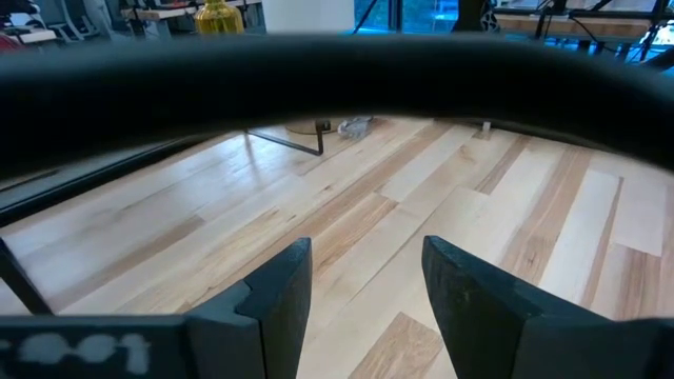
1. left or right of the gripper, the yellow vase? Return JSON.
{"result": "left"}
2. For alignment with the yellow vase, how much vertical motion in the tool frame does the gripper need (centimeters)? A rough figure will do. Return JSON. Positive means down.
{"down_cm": -12}
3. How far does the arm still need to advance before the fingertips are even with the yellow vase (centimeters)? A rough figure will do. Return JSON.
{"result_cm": 39}
